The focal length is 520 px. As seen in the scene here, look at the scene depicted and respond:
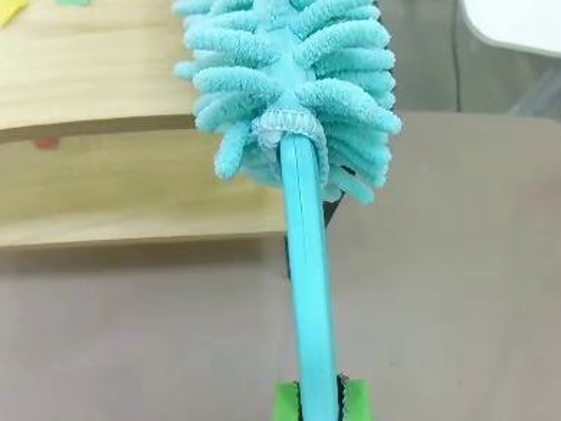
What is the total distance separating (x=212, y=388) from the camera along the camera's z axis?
509 mm

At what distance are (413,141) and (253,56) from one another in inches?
20.29

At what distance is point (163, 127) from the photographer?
236mm

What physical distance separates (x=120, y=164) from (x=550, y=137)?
1.858 feet

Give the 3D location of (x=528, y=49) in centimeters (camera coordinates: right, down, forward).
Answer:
(37.8, -25.8, 71.9)

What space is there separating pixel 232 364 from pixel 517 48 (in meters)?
0.614

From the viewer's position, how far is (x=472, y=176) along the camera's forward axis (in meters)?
0.624

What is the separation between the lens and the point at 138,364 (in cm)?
50.9

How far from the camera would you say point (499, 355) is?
553 mm

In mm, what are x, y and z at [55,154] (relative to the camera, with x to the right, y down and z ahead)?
(-187, -50, 406)

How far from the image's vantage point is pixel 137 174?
0.407 m

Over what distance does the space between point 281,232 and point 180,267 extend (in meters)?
0.187

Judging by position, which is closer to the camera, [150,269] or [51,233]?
[51,233]

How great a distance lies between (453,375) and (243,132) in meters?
0.488

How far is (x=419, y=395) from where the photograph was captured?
0.528 metres

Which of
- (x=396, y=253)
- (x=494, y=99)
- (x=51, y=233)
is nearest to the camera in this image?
(x=51, y=233)

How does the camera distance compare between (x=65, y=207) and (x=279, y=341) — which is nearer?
(x=65, y=207)

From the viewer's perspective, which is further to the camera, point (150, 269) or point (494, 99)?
point (494, 99)

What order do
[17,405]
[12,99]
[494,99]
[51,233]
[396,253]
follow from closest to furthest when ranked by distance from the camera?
1. [12,99]
2. [51,233]
3. [17,405]
4. [396,253]
5. [494,99]

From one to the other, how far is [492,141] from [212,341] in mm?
435

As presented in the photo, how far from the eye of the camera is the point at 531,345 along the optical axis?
561 mm

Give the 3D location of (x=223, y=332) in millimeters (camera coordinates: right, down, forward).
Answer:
(-60, 127, 530)

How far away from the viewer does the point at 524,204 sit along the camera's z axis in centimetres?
62.1
